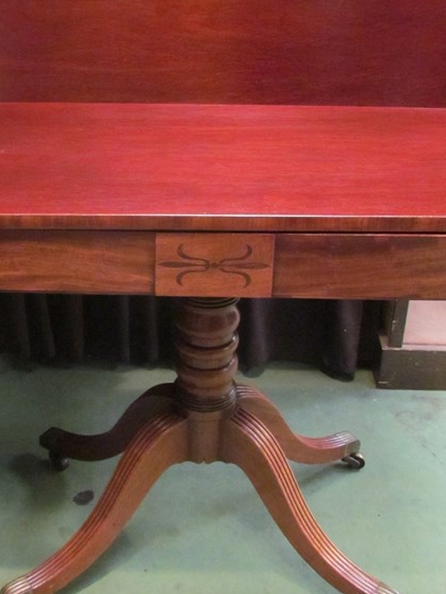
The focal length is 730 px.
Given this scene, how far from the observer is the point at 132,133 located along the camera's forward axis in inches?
35.8

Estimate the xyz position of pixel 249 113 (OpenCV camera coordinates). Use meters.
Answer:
(0.04, -0.26, 1.02)

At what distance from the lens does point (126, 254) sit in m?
0.73

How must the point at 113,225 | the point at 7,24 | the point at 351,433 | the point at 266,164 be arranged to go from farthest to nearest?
the point at 351,433 → the point at 7,24 → the point at 266,164 → the point at 113,225

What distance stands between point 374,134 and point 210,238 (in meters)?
0.34

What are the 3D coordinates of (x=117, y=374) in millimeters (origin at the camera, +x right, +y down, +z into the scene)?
(-244, 178, 1699)

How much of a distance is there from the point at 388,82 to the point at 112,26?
41cm

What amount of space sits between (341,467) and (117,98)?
0.83 meters

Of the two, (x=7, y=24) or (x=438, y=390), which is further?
(x=438, y=390)

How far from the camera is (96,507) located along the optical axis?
1.16 m

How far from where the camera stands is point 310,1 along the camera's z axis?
104cm

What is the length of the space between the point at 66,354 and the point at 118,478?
614mm

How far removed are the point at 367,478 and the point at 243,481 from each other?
0.24 meters

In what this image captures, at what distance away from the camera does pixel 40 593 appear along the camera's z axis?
1.12 metres

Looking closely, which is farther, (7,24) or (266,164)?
(7,24)

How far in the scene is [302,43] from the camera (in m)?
1.06

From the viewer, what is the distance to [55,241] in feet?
2.36

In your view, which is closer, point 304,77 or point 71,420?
point 304,77

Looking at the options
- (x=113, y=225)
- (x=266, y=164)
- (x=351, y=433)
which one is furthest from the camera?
(x=351, y=433)

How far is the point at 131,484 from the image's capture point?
1132 millimetres

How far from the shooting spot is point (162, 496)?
1371mm

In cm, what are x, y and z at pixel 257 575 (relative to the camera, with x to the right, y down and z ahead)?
(6, 45, 122)

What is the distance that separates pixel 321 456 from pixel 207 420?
349 millimetres
